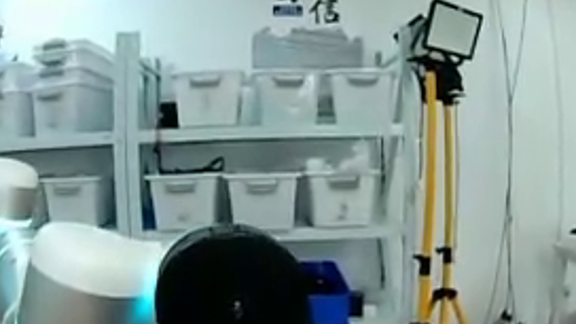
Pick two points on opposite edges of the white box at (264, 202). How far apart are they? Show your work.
True span ≈ 23.8 cm
Opposite edges: (231, 202), (293, 202)
Apparent span = 293 − 231 = 62 px
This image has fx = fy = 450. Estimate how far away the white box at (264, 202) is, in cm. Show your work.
Depth = focal length × true span ÷ apparent span = 450 × 23.8 ÷ 62 = 172.7 cm
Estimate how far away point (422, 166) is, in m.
1.905
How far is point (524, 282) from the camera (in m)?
2.474
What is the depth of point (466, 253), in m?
2.410
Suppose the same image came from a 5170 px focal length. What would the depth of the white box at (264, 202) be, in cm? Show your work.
Depth = focal length × true span ÷ apparent span = 5170 × 23.8 ÷ 62 = 1984.6 cm
